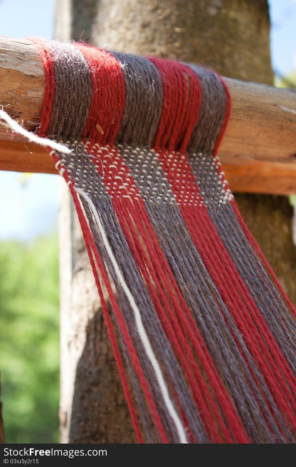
(1) Can you tell how far the white thread at (137, 323) is from the camera (centimeters)? Number only.
Solution: 45.7
(2) which one closer to camera, the point at (185, 311) or the point at (241, 93)?
Solution: point at (185, 311)
(3) Is the gap between the camera and the point at (117, 209) smaller than 20 centimeters? Reply YES or NO.
Solution: NO
(4) Tell me how far into the scene the point at (189, 131) sits, measured from the camera. Answer in centimeters. Number only.
Solution: 58.1
(5) I want to know how far the white thread at (137, 323) is from the point at (185, 311). Answer in centimeters. Number only.
Solution: 4.5
